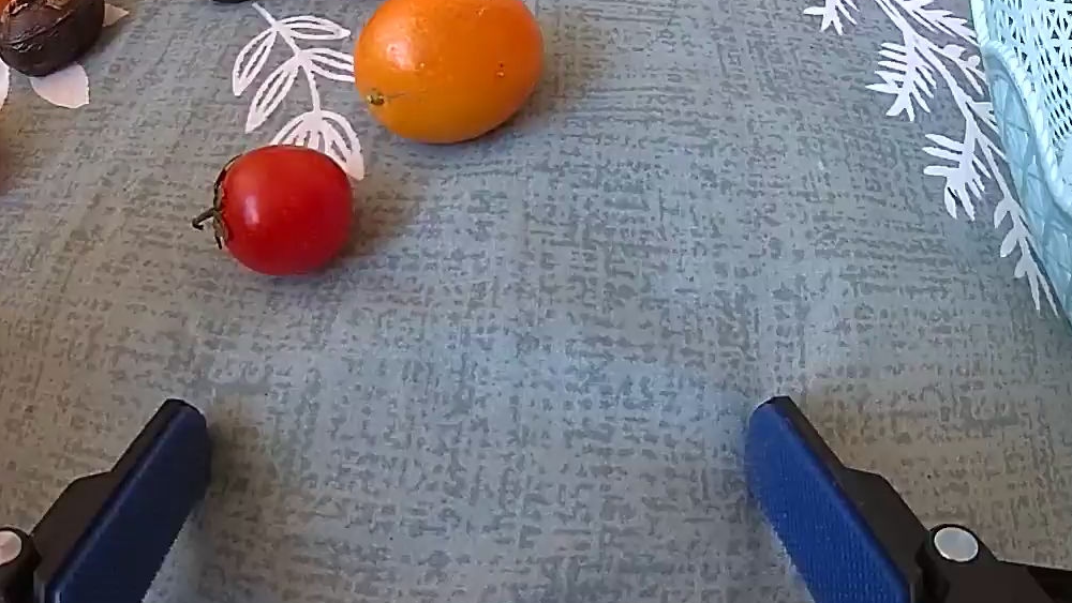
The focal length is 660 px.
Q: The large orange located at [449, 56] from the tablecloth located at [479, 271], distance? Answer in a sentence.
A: I'd say 4.3 centimeters.
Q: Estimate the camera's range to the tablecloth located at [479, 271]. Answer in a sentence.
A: It's 12.8 centimeters away.
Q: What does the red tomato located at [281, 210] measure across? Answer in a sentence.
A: I'd estimate 2.9 centimeters.
